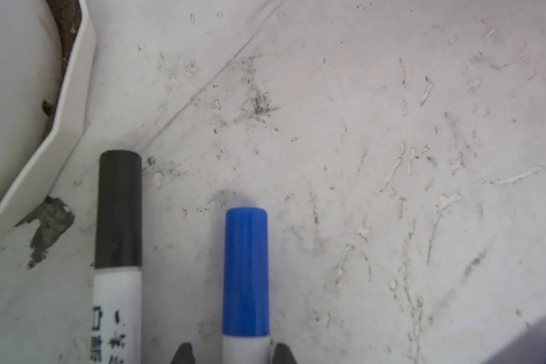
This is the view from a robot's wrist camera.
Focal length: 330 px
Query: Would a line sliding down from the top of the photo reach the black cap at (120, 163) before the blue cap at (247, 220)?
Result: yes
Query: To crop away whatever lies beyond the blue cap at (247, 220), on the side opposite the black cap at (120, 163), which edge of the image would you trim, right or left?
Result: right
Query: Does nudging the black cap at (120, 163) toward the right edge of the picture mean closing in on the blue cap at (247, 220) sideways?
Result: yes
